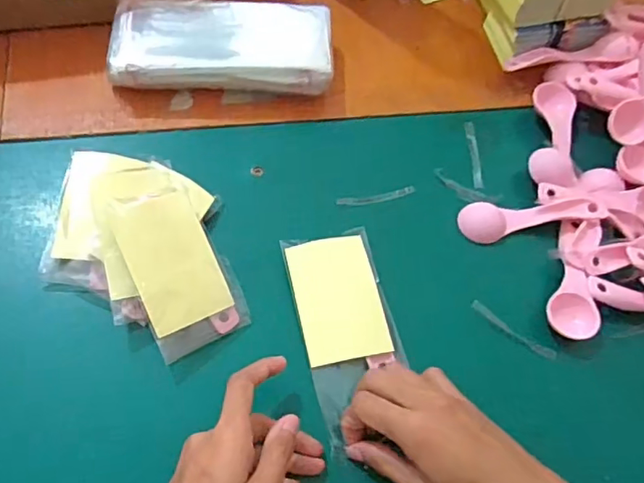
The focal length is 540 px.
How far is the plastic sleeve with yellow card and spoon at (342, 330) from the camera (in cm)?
38.8
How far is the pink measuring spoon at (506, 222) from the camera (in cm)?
43.8
